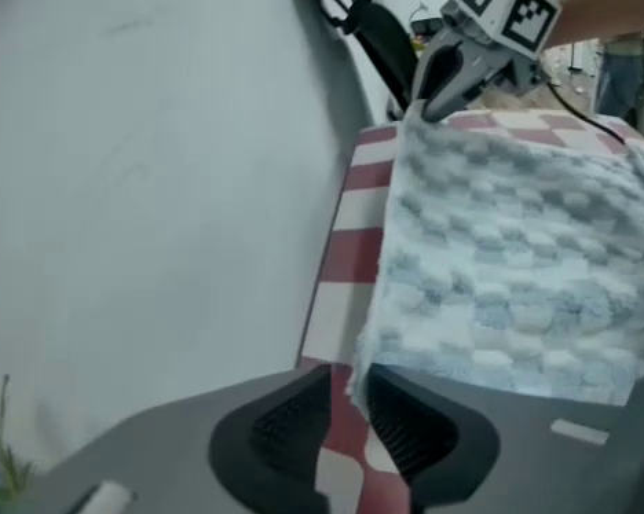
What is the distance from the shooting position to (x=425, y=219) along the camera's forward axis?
6.38 inches

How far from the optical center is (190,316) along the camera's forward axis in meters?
0.147

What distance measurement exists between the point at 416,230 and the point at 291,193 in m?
0.176

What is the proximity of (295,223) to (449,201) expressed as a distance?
0.608ft

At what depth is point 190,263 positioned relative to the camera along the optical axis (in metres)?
0.153

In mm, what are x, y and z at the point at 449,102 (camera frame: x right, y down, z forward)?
(131, -170, 167)

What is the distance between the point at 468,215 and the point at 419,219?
0.046 metres

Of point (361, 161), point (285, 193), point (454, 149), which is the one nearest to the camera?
point (454, 149)

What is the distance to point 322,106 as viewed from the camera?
1.215 ft

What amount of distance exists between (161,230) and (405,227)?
0.607 ft

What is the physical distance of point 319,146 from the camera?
0.351 m

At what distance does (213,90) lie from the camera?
166mm

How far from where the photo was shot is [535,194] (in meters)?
0.130

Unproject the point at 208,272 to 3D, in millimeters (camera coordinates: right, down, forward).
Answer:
(-95, 13, 165)

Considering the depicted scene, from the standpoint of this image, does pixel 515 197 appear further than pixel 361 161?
No

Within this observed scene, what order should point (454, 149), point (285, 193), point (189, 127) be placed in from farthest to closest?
point (285, 193) > point (454, 149) > point (189, 127)

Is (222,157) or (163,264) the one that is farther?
(222,157)

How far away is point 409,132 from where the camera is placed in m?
0.195

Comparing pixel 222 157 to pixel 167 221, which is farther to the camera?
pixel 222 157

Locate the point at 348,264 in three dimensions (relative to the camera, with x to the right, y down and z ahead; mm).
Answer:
(27, 8, 206)

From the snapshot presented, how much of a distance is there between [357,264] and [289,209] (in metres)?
0.122

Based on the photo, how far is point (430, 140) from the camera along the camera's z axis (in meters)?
0.185

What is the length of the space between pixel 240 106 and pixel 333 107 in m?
0.306
